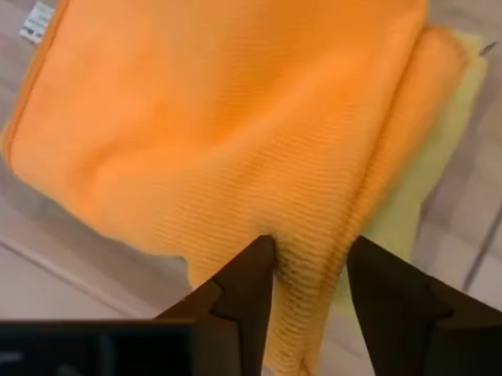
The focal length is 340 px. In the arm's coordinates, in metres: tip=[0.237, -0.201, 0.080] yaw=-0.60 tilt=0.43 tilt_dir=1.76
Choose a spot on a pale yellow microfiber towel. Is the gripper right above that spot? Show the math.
Pale yellow microfiber towel: at (437, 146)
Going straight down, the gripper lands at: (313, 246)
Offset right in the image ≈ 0.043 m
Offset up in the image ≈ 0.035 m
Image right, in the arm's axes = (cos(yaw), sin(yaw)) = (cos(-0.60), sin(-0.60)) = (0.825, -0.565)
Image up, in the arm's axes = (-sin(yaw), cos(yaw)) = (0.565, 0.825)
Move = offset right × image right + offset up × image up = 0.043 × (0.825, -0.565) + 0.035 × (0.565, 0.825) = (0.055, 0.005) m
Target = tip + move = (0.237, -0.201) + (0.055, 0.005) = (0.292, -0.196) m
Distance to move = √(0.055² + 0.005²) = 0.055 m
Lined up (within 0.02 m)? 0.055 ≥ 0.02, so no
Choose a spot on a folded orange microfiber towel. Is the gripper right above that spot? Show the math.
Folded orange microfiber towel: at (212, 136)
Going straight down, the gripper lands at: (313, 246)
Offset right in the image ≈ -0.049 m
Offset up in the image ≈ 0.039 m
Image right, in the arm's axes = (cos(yaw), sin(yaw)) = (cos(-0.60), sin(-0.60)) = (0.825, -0.565)
Image up, in the arm's axes = (-sin(yaw), cos(yaw)) = (0.565, 0.825)
Move = offset right × image right + offset up × image up = -0.049 × (0.825, -0.565) + 0.039 × (0.565, 0.825) = (-0.018, 0.060) m
Target = tip + move = (0.237, -0.201) + (-0.018, 0.060) = (0.219, -0.141) m
Distance to move = √((-0.018)² + 0.060²) = 0.063 m
Lined up (within 0.02 m)? 0.063 ≥ 0.02, so no
